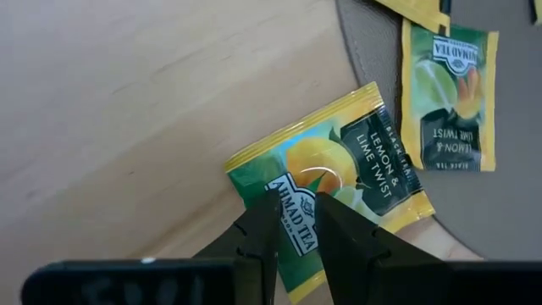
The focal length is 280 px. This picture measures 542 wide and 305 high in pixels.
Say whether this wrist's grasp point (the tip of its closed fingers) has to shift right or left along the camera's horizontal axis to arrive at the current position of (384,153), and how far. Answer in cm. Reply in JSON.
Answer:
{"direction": "right", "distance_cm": 3.1}

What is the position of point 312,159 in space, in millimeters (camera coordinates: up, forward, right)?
(-2, 94, 13)

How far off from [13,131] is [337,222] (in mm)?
94

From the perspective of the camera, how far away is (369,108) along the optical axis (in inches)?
3.87

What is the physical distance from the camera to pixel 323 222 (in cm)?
9.1

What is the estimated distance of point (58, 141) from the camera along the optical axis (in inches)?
3.10

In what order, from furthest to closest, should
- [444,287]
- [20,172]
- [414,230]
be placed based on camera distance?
1. [414,230]
2. [20,172]
3. [444,287]

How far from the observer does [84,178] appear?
0.266 feet

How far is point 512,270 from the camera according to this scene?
0.120 ft

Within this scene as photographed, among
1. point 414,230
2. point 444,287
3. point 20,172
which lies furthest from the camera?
point 414,230

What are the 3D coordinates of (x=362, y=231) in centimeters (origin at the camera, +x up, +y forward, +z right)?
(-2.0, 7.3, 2.4)

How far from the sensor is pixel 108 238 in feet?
0.276

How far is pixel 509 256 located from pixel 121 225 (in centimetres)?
16.2

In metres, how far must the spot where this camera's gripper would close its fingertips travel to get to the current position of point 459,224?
0.069

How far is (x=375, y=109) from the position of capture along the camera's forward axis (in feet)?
0.324

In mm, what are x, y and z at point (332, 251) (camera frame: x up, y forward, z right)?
(-29, 84, 18)

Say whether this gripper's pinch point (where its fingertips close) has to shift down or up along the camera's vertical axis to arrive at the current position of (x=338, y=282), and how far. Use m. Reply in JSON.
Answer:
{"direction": "down", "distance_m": 0.018}

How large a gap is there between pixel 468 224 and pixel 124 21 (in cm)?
15.0

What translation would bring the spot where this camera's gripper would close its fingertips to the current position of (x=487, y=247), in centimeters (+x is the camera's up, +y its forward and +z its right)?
(-2.2, 1.1, 8.5)

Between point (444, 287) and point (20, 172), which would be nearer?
point (444, 287)

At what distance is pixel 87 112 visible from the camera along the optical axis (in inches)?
3.16

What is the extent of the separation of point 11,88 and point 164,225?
5.7cm

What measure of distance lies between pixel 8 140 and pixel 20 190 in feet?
0.047

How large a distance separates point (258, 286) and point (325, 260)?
3.7 centimetres

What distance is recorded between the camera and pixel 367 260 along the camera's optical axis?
6.1 cm

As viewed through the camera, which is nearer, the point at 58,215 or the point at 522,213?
the point at 58,215
